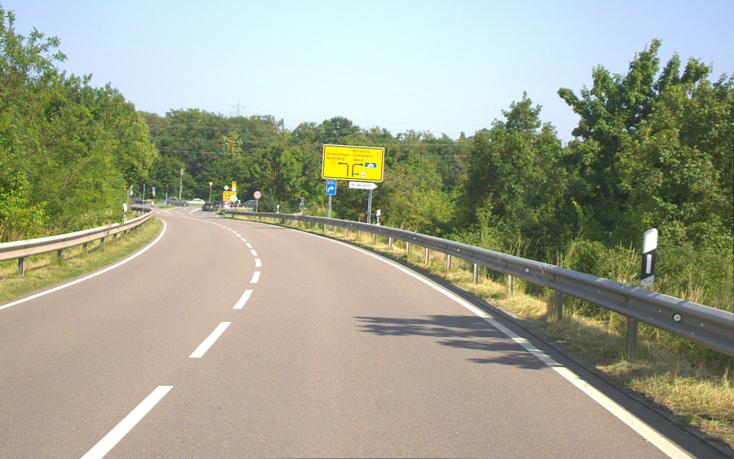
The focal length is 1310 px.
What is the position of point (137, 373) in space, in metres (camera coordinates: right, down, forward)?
(-1.99, 1.30, 11.48)

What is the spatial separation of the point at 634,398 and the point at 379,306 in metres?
8.75

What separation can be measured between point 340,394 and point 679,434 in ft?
9.18

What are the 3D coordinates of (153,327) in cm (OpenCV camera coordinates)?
(-253, 122, 1571)

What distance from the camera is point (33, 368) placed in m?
11.8

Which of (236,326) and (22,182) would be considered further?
(22,182)

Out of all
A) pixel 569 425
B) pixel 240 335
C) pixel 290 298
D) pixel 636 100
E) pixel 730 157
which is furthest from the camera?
pixel 636 100

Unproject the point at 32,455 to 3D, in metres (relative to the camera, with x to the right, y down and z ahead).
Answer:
(-1.98, 1.37, 7.83)

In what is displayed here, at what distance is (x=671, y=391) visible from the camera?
10445 millimetres

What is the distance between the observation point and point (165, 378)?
36.9 ft

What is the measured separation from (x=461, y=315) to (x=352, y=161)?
51.1 m

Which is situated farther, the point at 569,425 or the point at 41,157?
the point at 41,157

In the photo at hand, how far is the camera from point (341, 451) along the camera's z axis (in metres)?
8.13

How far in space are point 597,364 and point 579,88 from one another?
775 inches

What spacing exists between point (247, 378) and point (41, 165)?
992 inches

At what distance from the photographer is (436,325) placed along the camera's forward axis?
53.1 feet

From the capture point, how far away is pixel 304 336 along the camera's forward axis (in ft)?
48.9

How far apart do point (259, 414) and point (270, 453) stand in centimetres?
147

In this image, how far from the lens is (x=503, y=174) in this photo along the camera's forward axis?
48259 millimetres

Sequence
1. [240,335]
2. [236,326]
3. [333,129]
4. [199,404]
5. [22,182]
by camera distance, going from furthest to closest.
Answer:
[333,129] > [22,182] > [236,326] > [240,335] > [199,404]

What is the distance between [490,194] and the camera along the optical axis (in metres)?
49.8

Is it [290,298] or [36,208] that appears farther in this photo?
[36,208]

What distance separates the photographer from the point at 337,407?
9674 millimetres
